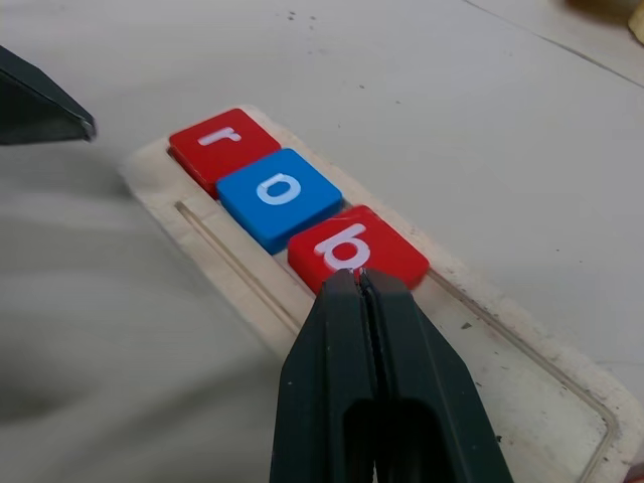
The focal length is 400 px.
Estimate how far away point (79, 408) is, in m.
0.095
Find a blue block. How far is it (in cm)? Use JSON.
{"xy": [276, 196], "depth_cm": 12.0}
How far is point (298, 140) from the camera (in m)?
0.144
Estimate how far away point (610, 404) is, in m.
0.092
